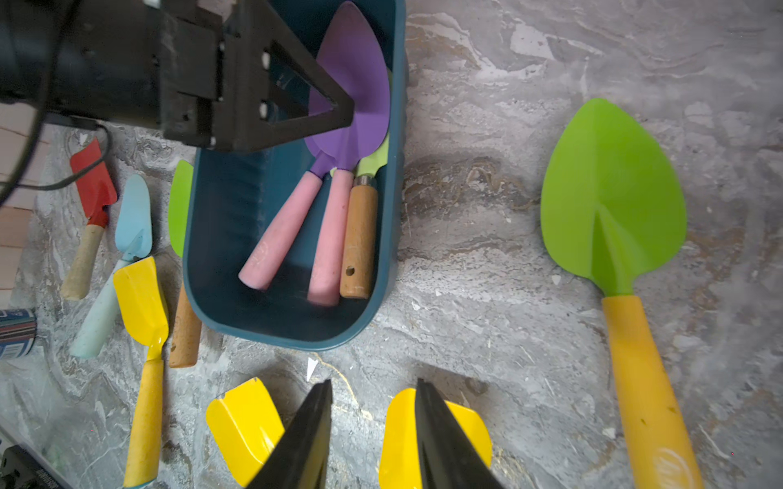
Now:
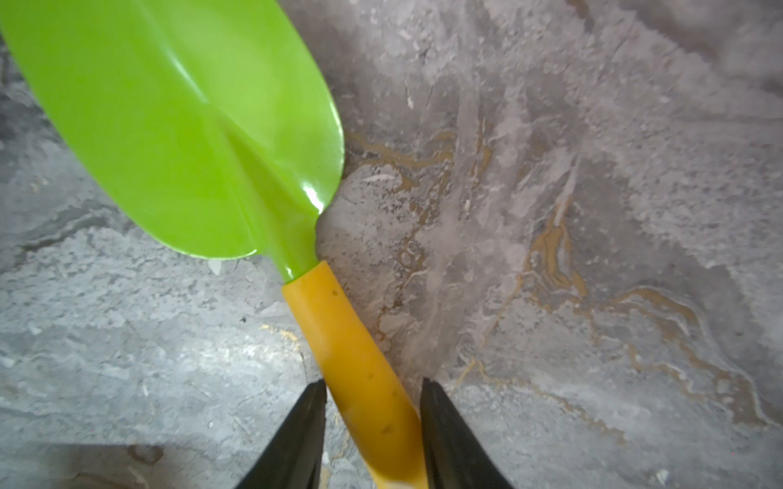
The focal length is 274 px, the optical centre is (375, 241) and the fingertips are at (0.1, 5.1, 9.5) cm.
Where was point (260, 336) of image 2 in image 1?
[577, 328]
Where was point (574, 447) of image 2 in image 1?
out of view
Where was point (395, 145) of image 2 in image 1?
[696, 230]
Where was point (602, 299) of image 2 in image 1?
out of view
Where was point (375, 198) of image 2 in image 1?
[677, 259]
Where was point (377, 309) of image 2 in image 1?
[672, 329]
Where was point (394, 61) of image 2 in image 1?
[698, 188]
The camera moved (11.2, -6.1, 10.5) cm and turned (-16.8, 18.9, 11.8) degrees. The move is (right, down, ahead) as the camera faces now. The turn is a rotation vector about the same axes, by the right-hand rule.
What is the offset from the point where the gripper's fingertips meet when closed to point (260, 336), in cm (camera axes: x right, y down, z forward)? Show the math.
In image 1: (577, 328)
Lens distortion: small
With the camera's turn undone = (577, 328) rotated by (16.8, -18.9, -11.8) degrees = (461, 211)
Shift in x = 461 - 260 = 201 px
Pixels from centre = 461 - 375 = 86 px
Depth = (focal length × move right - pixels from centre × move ahead) / shift = (274 × 11.2 - 86 × 10.5) / 201 = (3068.8 - 903) / 201 = 2165.8 / 201 = 10.8 cm
Right of the camera ≈ -4.5 cm
Down from the camera ≈ 3.5 cm
Offset = (right, down, depth) - fingertips = (-4.5, 3.5, 10.8) - (0.1, 5.1, 9.5) = (-4.6, -1.6, 1.3) cm
Would closing now pinch that exact spot? no
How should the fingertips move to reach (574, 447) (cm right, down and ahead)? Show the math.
In image 1: out of view, so can't triangulate
Depth ≈ 11.5 cm
Right of the camera ≈ 8.4 cm
Down from the camera ≈ 8.1 cm
Offset = (right, down, depth) - fingertips = (8.4, 8.1, 11.5) - (0.1, 5.1, 9.5) = (8.3, 3.0, 2.0) cm
Would closing now pinch that exact spot? no
